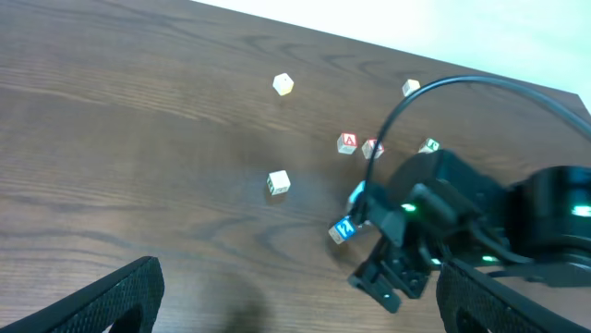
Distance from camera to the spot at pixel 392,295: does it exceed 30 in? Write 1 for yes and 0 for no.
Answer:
0
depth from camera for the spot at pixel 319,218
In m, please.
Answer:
I'd estimate 0.53 m.
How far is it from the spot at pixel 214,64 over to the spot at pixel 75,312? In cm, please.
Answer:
65 cm or so.
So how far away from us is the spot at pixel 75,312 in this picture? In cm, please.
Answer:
The camera is 6 cm from the spot at pixel 75,312.
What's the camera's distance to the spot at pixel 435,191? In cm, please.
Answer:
I'd estimate 24 cm.
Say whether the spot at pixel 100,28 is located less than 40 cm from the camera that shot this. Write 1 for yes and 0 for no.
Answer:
0
